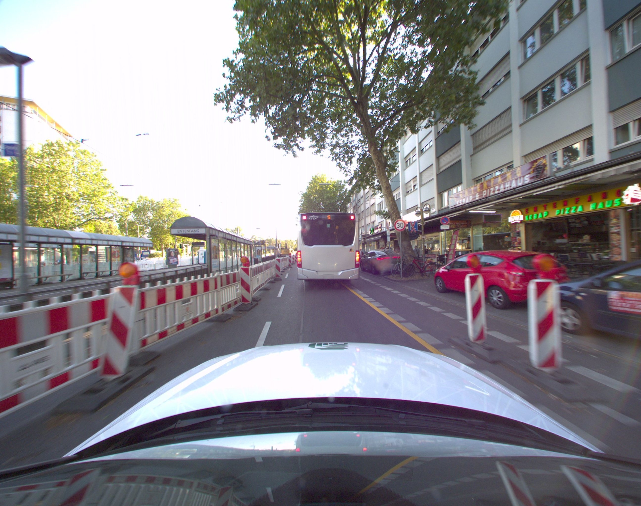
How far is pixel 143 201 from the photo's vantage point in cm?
6530

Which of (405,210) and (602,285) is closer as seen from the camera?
(602,285)

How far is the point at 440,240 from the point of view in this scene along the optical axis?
19191mm

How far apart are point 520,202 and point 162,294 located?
14.3m

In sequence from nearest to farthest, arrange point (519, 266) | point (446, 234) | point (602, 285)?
1. point (602, 285)
2. point (519, 266)
3. point (446, 234)

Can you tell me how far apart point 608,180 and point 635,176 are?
1.82 ft

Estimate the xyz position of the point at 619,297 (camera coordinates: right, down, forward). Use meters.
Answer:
(4.39, 0.67, 3.58)

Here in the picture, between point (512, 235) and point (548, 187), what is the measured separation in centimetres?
476

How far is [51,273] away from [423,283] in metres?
20.5

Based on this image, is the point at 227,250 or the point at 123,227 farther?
the point at 123,227

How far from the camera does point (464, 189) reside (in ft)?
42.7

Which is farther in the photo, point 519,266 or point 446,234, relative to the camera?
point 446,234

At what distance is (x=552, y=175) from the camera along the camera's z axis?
27.7ft

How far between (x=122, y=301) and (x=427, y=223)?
18.9 m

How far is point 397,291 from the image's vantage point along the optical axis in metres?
9.12

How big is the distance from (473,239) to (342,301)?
40.0 ft

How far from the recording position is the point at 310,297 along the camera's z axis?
8325 mm

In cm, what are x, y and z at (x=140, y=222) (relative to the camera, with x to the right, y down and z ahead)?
(-4788, -749, 6220)

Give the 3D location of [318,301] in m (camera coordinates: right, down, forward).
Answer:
(-0.21, 1.54, 7.51)

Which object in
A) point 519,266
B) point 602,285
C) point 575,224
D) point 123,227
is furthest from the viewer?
point 123,227

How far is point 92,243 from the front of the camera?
583 inches

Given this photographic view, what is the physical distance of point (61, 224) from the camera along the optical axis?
1313 inches

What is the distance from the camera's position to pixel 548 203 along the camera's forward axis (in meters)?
10.4
